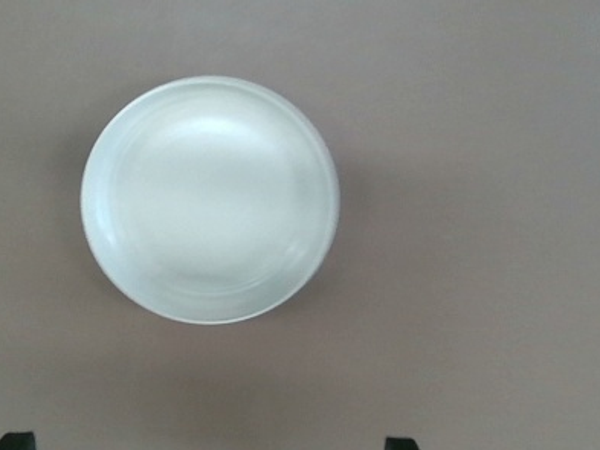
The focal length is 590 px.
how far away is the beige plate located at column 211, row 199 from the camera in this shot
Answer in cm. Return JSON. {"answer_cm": 47.7}
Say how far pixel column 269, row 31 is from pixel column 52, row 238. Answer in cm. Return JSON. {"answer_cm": 24.3}
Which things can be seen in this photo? A pale round dish on a plain surface and two dark gripper tips at the bottom edge.
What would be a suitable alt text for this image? A robot gripper's view looking down at a pale round dish on a plain brownish-grey surface.
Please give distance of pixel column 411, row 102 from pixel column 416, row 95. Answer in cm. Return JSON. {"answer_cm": 0.7}
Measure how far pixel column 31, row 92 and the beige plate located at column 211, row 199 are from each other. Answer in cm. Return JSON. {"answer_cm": 16.3}
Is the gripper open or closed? The gripper is open, with its two tips well apart.
